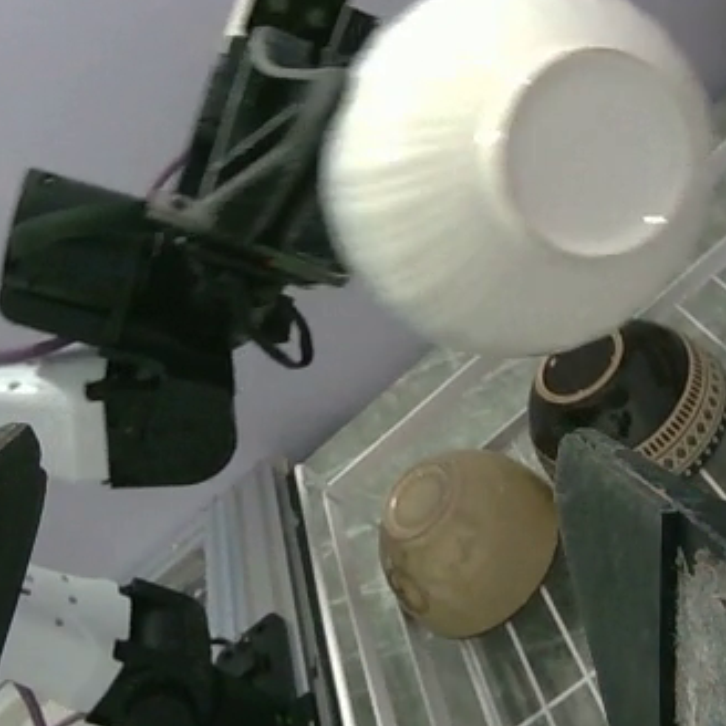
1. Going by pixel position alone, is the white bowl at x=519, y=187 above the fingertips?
Yes.
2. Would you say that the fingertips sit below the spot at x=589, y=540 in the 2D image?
No.
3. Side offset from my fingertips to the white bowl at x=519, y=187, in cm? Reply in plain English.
To be in line with the white bowl at x=519, y=187, the fingertips should slide 5.0 cm right.
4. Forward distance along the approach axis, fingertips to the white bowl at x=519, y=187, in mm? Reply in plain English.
Along where the gripper points, the separation between its tips and the white bowl at x=519, y=187 is 87 mm.
